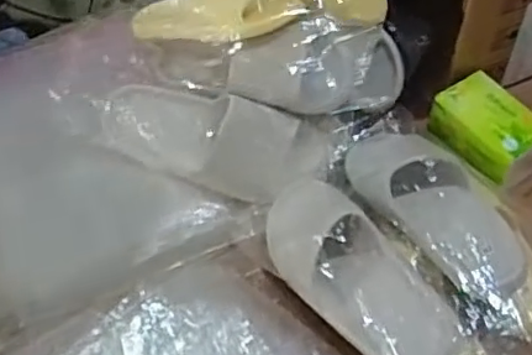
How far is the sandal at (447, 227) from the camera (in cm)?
78.4
